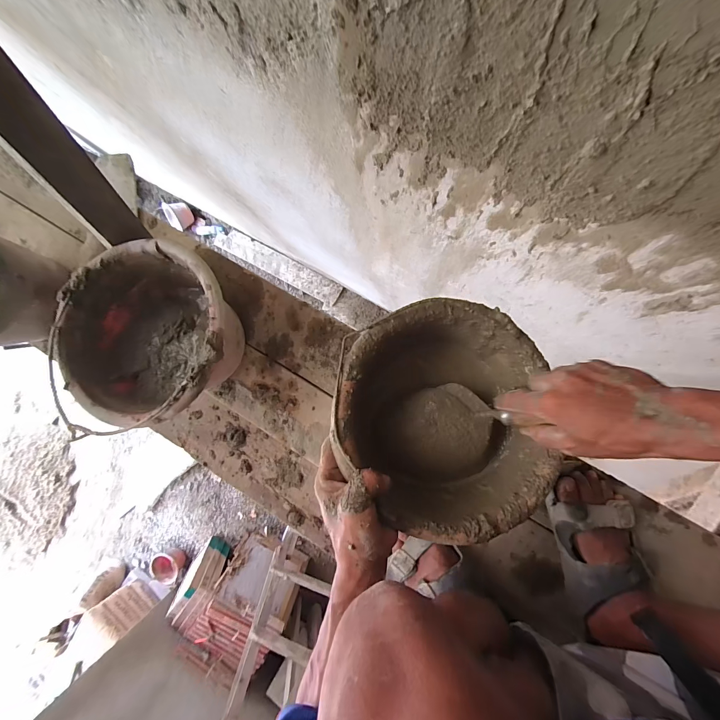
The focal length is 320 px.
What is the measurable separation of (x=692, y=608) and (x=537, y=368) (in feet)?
0.991

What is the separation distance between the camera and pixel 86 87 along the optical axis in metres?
1.174

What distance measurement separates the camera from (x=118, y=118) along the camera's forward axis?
1335mm

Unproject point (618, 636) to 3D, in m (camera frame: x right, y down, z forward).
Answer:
(0.319, 0.342, 0.391)

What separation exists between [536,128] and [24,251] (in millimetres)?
805

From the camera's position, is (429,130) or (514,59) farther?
(429,130)

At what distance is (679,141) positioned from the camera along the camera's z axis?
0.309 metres

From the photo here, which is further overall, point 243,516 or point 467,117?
point 243,516

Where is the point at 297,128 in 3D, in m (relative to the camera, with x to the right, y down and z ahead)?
(-0.129, -0.479, 0.654)

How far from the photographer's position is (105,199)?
1.315 ft

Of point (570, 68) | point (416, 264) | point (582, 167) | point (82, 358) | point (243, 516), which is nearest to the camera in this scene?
point (570, 68)

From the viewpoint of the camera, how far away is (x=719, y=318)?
51.8 centimetres

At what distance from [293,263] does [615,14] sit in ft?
7.932

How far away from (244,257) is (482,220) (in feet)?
7.952

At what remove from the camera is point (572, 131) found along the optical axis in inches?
13.90

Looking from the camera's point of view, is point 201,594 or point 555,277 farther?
point 201,594

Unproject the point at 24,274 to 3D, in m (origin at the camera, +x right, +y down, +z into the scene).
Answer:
(-0.539, -0.137, 0.507)

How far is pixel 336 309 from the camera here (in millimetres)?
2474

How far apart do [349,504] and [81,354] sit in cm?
44.6

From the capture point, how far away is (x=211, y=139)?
972 mm

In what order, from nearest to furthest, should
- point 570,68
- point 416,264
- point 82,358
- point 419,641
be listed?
point 419,641, point 570,68, point 82,358, point 416,264

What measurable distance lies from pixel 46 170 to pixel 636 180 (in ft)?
2.184

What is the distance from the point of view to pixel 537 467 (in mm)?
344
